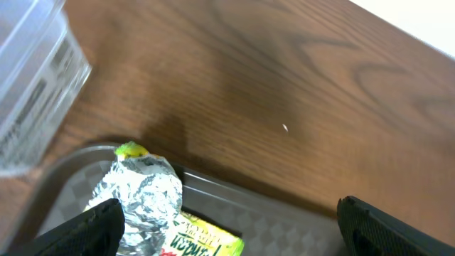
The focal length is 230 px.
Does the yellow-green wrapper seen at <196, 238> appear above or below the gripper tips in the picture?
below
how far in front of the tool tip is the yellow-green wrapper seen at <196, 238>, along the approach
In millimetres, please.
65
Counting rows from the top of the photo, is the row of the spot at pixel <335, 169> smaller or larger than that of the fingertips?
smaller
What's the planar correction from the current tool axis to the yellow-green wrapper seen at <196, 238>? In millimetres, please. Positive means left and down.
(+27, +99)
